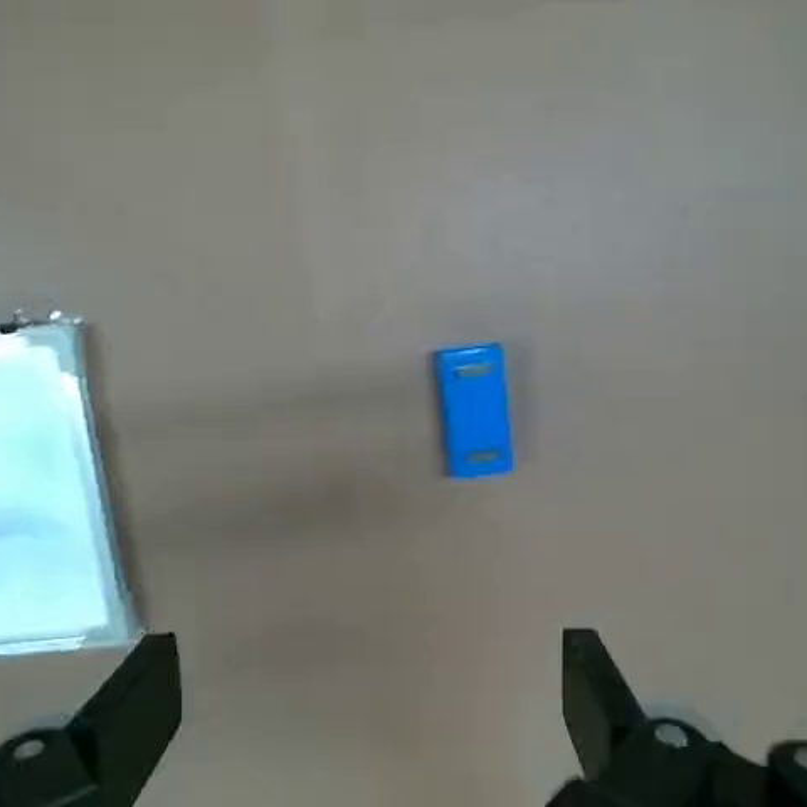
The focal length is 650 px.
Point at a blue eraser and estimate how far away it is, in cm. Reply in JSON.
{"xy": [471, 379], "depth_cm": 52.7}
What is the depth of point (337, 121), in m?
0.526
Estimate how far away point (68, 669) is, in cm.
61.2
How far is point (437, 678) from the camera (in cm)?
60.4
